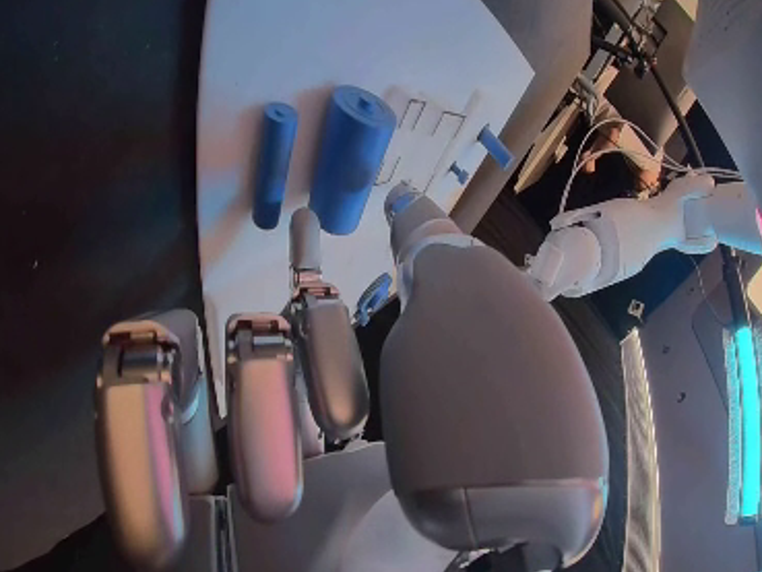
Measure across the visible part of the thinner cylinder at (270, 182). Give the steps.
Physical span: about 5.0 cm
Edges: (264, 228), (282, 103)
Span in the image = sqrt((282 - 264)^2 + (228 - 103)^2) = 126 px
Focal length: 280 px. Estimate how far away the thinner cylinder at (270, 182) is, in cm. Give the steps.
Depth = focal length * physical span / span in the image = 280 * 5.0 / 126 = 11.1 cm
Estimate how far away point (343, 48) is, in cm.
10.8
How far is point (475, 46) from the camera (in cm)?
17.0
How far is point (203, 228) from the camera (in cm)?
11.8
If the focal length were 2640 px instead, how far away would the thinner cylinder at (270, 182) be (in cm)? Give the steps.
Depth = focal length * physical span / span in the image = 2640 * 5.0 / 126 = 104.8 cm
